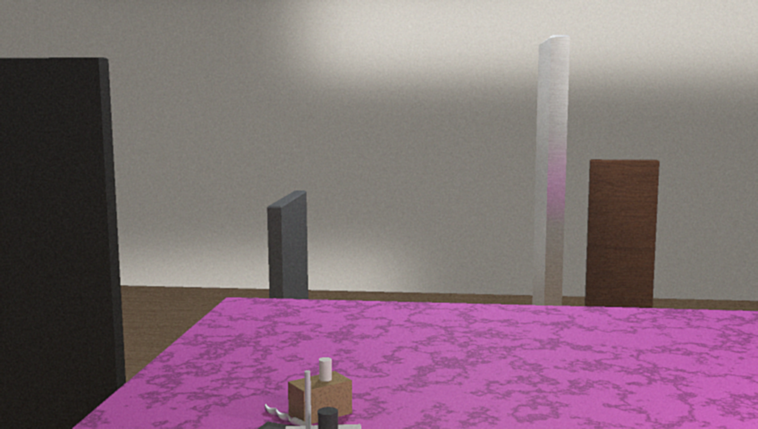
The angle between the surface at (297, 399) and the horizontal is 90 deg.
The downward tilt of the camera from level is 9 deg.
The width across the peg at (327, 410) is 0.022 m.
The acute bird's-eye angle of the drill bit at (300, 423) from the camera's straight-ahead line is 43 deg.
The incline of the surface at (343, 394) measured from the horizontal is 90 deg.
